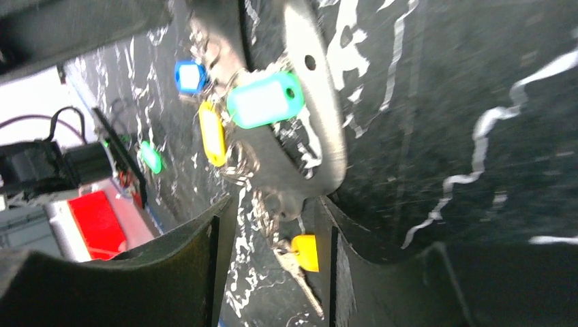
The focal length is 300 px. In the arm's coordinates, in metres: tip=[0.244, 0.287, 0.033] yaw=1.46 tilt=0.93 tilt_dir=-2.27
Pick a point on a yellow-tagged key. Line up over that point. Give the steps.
Yellow-tagged key: at (211, 127)
Spot straight below the gripper: (300, 189)
Gap right in the picture ≈ -0.082 m
Gap up in the picture ≈ 0.019 m
Picture right, in the arm's axes = (cos(yaw), sin(yaw)) = (cos(1.46), sin(1.46)) = (0.111, 0.994)
Picture up, in the arm's axes = (-sin(yaw), cos(yaw)) = (-0.994, 0.111)
Move = gap right × picture right + gap up × picture up = -0.082 × (0.111, 0.994) + 0.019 × (-0.994, 0.111) = (-0.028, -0.079) m
Goal = tip + move = (0.244, 0.287) + (-0.028, -0.079) = (0.216, 0.208) m
Length of the move = √((-0.028)² + (-0.079)²) = 0.084 m
Lined up before the move (within 0.02 m)? 0.084 ≥ 0.02, so no
